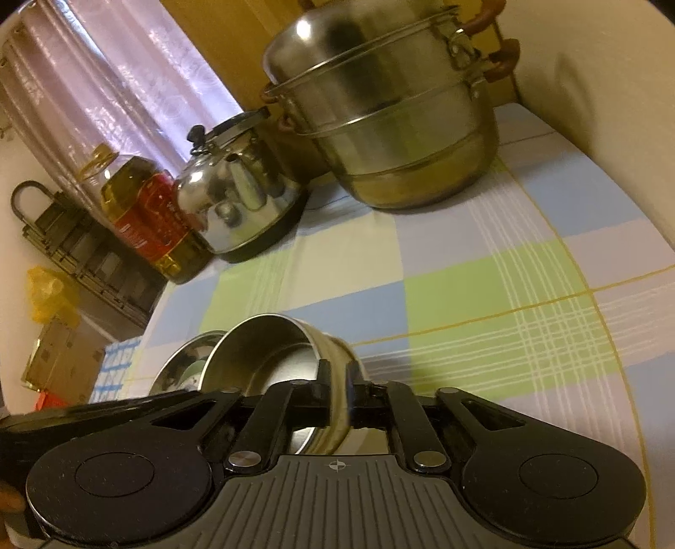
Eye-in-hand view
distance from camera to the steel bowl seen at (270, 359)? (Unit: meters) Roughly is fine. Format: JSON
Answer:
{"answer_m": 0.21}
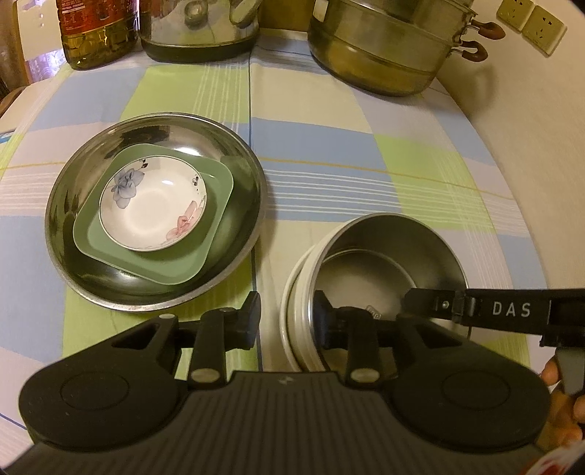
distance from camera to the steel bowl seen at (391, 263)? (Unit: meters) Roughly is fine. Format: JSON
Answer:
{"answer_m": 0.19}
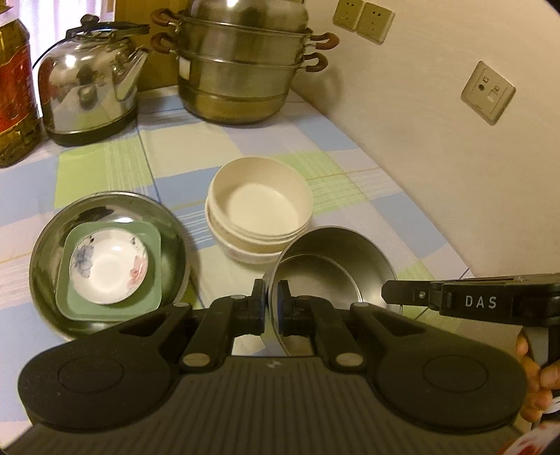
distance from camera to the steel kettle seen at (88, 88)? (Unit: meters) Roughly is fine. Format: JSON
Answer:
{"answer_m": 0.33}
